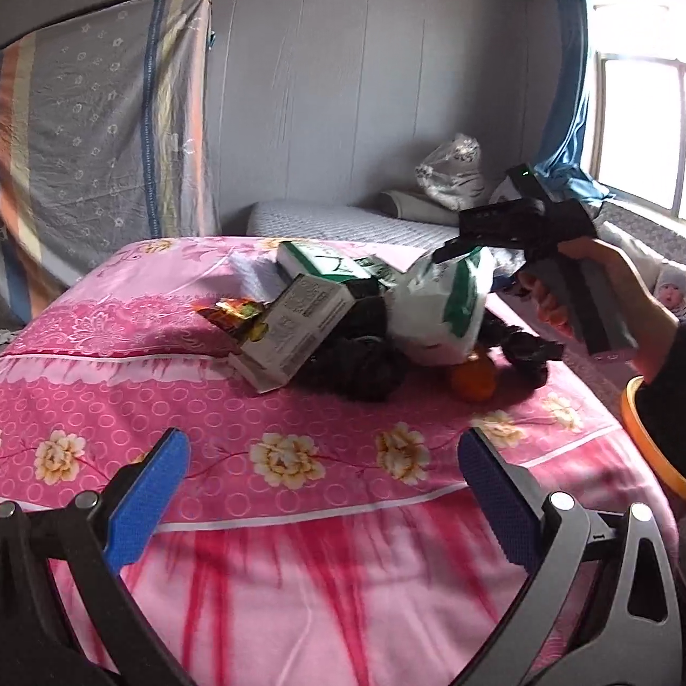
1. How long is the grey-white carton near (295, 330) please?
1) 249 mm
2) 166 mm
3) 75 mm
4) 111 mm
4
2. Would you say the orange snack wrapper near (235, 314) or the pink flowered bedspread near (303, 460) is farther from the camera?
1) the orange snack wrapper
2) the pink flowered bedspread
1
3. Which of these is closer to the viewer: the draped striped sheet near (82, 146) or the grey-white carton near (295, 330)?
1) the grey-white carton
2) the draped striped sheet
1
